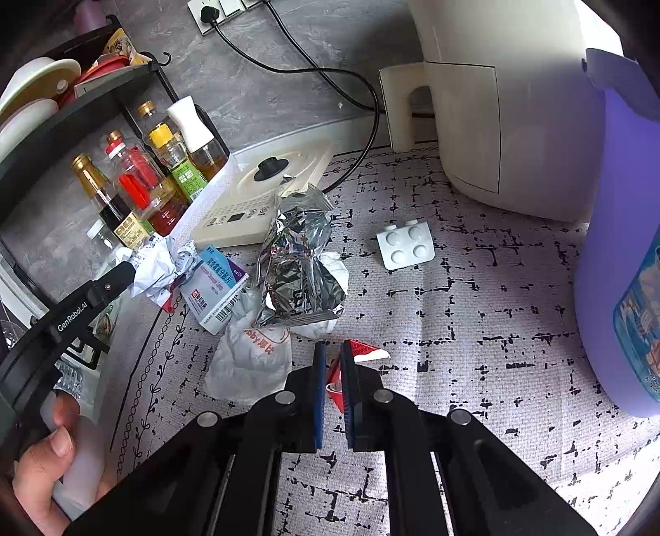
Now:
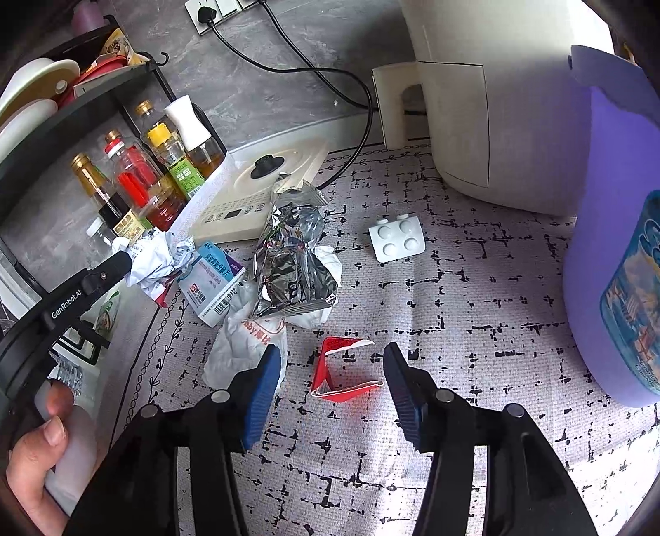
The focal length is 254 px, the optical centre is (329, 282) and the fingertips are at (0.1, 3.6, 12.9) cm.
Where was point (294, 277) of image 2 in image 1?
[300, 285]
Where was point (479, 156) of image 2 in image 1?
[489, 161]
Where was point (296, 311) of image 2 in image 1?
[301, 321]
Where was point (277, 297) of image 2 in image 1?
[281, 306]
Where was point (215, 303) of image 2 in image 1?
[217, 310]
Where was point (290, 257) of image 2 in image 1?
[295, 264]
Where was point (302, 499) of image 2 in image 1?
[306, 512]
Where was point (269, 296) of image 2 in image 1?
[274, 305]
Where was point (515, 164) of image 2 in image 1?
[526, 169]
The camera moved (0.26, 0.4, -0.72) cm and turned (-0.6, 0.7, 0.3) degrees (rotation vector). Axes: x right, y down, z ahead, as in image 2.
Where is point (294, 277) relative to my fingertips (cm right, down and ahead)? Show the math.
In image 1: (300, 285)
Lens distortion: small
Corrected for the turn = (300, 285) rotated by (0.6, -0.7, -0.3) degrees = (297, 283)
Disparity in y = 283 − 277 = 6 px, too small to triangulate
Estimated depth ≈ 17.0 cm
Right of the camera = (x − centre x) × depth / focal length = (294 − 329) × 17.0 / 254 = -2.3 cm
Down from the camera = (y − centre y) × depth / focal length = (277 − 282) × 17.0 / 254 = -0.3 cm
From the fingertips = (right, down, depth) − fingertips = (-2.3, -0.3, 17.0) − (0.1, 3.6, 12.9) = (-2.4, -3.9, 4.1) cm
Between the fingers? no
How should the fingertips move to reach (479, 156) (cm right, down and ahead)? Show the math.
In image 1: (489, 161)
Lens distortion: too large to triangulate
Estimated depth ≈ 16.4 cm
Right of the camera ≈ 12.4 cm
Down from the camera ≈ -10.4 cm
From the fingertips = (right, down, depth) − fingertips = (12.4, -10.4, 16.4) − (0.1, 3.6, 12.9) = (12.3, -14.0, 3.5) cm
Between the fingers? no
